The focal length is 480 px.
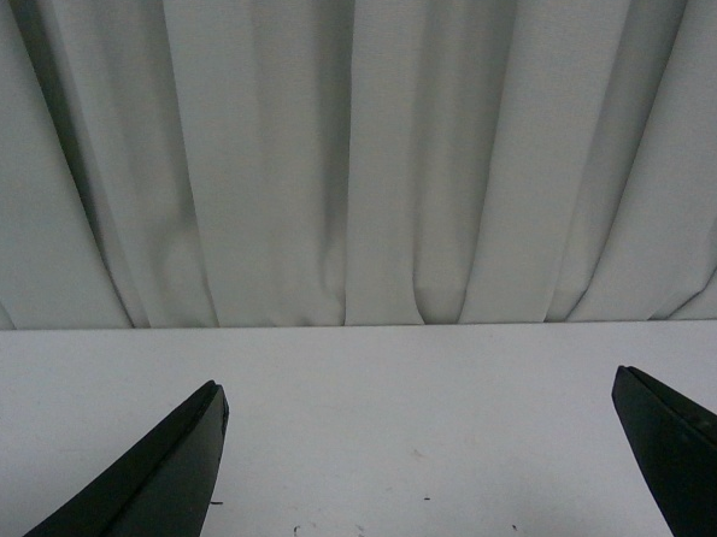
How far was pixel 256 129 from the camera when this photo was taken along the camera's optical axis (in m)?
0.388

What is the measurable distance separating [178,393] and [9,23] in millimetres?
330

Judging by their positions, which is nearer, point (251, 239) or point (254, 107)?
point (254, 107)

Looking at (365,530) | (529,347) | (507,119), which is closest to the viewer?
(365,530)

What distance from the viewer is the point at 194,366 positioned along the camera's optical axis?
0.489 metres

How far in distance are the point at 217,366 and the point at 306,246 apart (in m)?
0.155

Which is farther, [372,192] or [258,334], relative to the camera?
[258,334]

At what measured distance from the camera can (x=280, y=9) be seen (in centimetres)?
34.4

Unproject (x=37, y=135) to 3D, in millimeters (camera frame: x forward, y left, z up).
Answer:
(400, 268, 111)

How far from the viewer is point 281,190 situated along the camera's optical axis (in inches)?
16.84

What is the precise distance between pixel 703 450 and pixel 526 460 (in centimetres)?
34.6

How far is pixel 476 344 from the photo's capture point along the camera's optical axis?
0.512 m

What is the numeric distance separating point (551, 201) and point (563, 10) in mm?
154

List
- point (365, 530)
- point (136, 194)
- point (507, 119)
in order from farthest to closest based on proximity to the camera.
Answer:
point (136, 194) → point (507, 119) → point (365, 530)

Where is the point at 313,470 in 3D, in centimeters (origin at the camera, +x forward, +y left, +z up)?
(38.1, 3.6, -16.2)

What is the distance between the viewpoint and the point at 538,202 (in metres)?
0.426

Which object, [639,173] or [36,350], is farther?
[36,350]

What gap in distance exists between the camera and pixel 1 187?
16.64 inches

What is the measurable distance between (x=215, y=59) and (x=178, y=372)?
298mm

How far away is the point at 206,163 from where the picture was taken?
40.0 centimetres

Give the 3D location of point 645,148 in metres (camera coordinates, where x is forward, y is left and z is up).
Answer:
(0.404, -0.243, 0.101)

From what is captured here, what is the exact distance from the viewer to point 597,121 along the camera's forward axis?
1.258 feet

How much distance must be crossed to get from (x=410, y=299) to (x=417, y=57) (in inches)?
9.56
